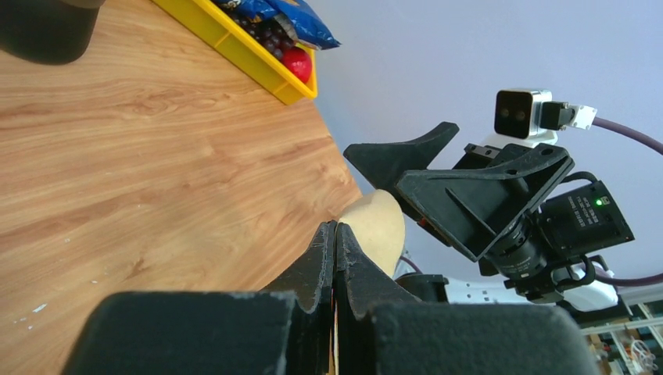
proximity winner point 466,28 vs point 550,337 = point 550,337
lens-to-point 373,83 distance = 742 mm
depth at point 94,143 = 320 mm
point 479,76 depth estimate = 659 mm
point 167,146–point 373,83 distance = 485 mm
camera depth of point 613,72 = 579 mm
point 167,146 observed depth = 388 mm
